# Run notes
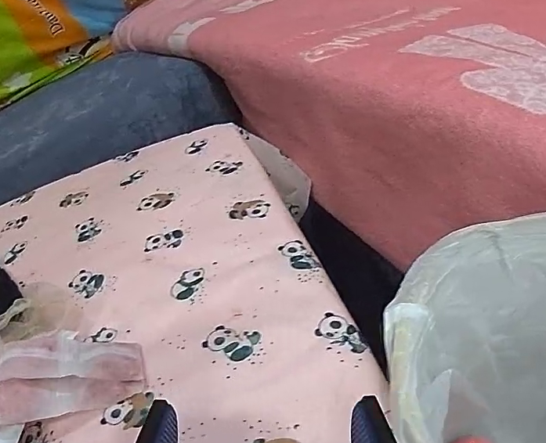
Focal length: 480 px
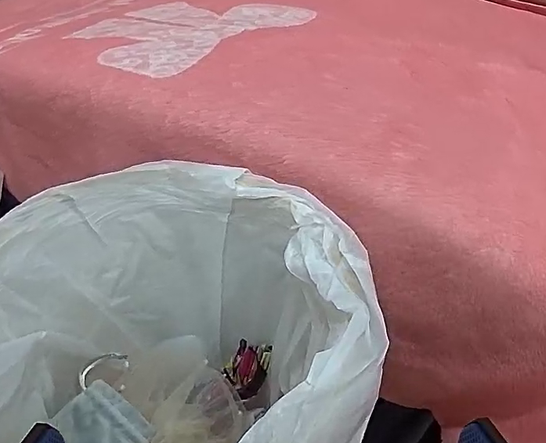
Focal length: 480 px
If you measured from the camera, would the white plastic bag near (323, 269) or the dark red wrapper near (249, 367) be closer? the white plastic bag
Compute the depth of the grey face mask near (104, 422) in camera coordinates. roughly 0.340 m
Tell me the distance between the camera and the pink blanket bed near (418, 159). roughly 0.334 m
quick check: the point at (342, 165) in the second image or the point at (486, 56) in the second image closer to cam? the point at (342, 165) in the second image
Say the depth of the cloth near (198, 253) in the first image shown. roughly 0.381 m
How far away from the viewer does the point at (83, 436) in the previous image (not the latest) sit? roughly 0.261 m
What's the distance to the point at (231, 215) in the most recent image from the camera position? roughly 0.345 m
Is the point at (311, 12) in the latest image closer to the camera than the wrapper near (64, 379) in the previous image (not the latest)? no
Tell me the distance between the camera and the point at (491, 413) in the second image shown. roughly 0.315 m
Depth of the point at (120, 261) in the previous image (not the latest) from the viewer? roughly 0.397 m
